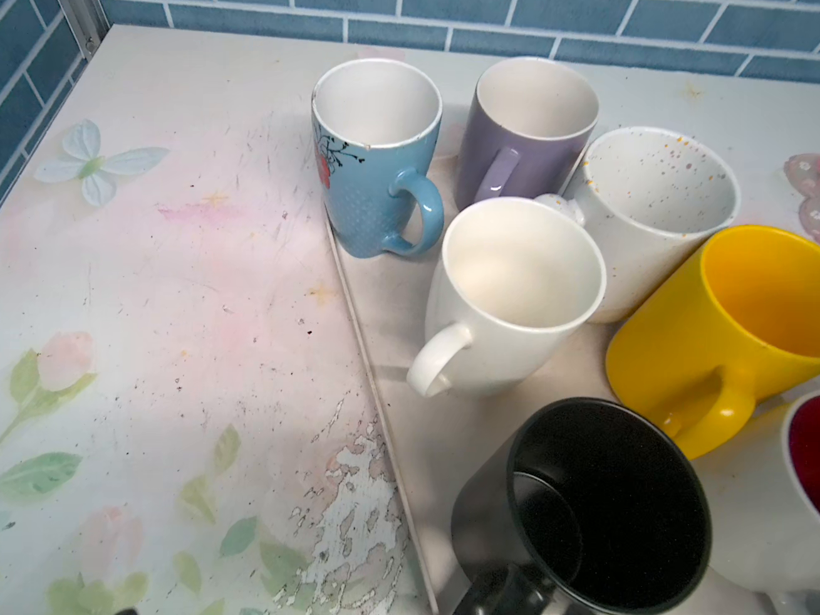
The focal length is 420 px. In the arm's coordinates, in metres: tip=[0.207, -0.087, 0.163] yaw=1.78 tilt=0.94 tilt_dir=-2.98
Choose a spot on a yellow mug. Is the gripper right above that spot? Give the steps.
Yellow mug: at (758, 316)
Spot straight below the gripper: (334, 605)
Offset right in the picture ~ 0.256 m
Offset up in the picture ~ 0.144 m
Picture right, in the arm's axes = (cos(yaw), sin(yaw)) = (cos(1.78), sin(1.78)) = (-0.208, 0.978)
Picture up, in the arm's axes = (-sin(yaw), cos(yaw)) = (-0.978, -0.208)
Move = offset right * picture right + offset up * picture up = 0.256 * (-0.208, 0.978) + 0.144 * (-0.978, -0.208) = (-0.194, 0.220) m
Target = tip + move = (0.207, -0.087) + (-0.194, 0.220) = (0.013, 0.133) m
Distance to move = sqrt((-0.194)**2 + 0.220**2) = 0.293 m
Lined up (within 0.02 m)? 0.293 >= 0.02, so no
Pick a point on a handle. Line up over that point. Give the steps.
Handle: at (453, 340)
Spot straight below the gripper: (334, 605)
Offset right in the picture ~ 0.056 m
Offset up in the picture ~ 0.109 m
Picture right, in the arm's axes = (cos(yaw), sin(yaw)) = (cos(1.78), sin(1.78)) = (-0.208, 0.978)
Picture up, in the arm's axes = (-sin(yaw), cos(yaw)) = (-0.978, -0.208)
Move = offset right * picture right + offset up * picture up = 0.056 * (-0.208, 0.978) + 0.109 * (-0.978, -0.208) = (-0.118, 0.032) m
Target = tip + move = (0.207, -0.087) + (-0.118, 0.032) = (0.089, -0.055) m
Distance to move = sqrt((-0.118)**2 + 0.032**2) = 0.122 m
Already lined up (within 0.02 m)? 0.122 >= 0.02, so no
